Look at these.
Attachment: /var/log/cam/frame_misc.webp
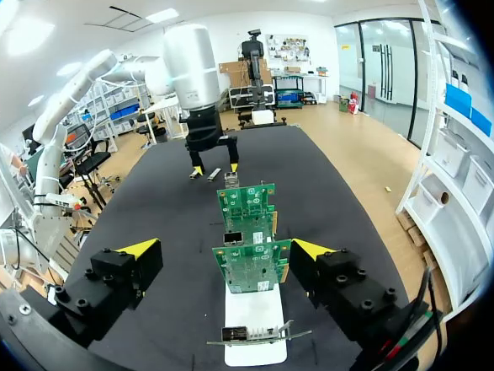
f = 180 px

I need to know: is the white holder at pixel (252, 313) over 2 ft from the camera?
no

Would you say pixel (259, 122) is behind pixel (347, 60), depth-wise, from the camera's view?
no

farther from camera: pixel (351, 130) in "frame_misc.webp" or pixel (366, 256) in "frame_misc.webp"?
pixel (351, 130) in "frame_misc.webp"

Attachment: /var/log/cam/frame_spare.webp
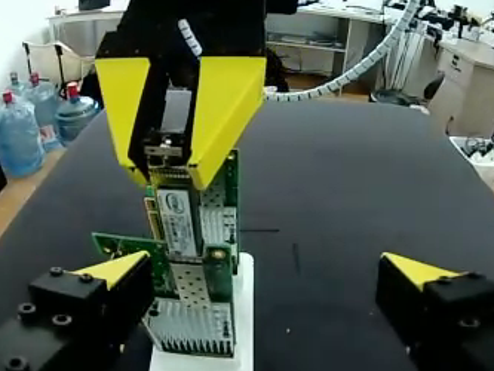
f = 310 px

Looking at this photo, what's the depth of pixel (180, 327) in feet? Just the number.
0.6

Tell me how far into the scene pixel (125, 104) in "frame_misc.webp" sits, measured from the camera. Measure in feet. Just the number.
10.1

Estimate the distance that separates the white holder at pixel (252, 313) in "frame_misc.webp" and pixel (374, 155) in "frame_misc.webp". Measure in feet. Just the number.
7.7

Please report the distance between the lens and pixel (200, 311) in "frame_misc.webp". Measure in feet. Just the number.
0.7

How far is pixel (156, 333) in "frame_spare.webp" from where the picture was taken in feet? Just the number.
0.6

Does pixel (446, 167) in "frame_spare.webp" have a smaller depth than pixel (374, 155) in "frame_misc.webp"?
yes

